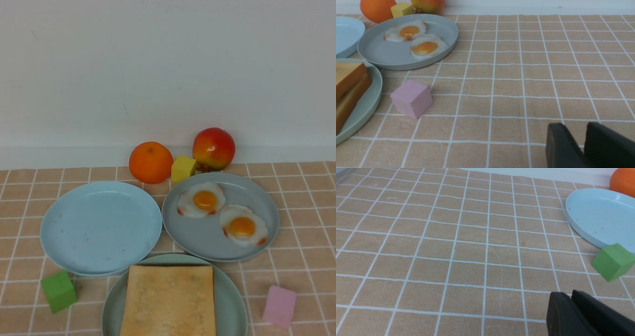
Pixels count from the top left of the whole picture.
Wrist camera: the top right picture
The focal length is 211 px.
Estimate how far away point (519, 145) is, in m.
0.257
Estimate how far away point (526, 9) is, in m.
0.532
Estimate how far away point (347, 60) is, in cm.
35.4
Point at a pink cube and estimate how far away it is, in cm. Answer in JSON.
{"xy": [412, 98], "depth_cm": 26.9}
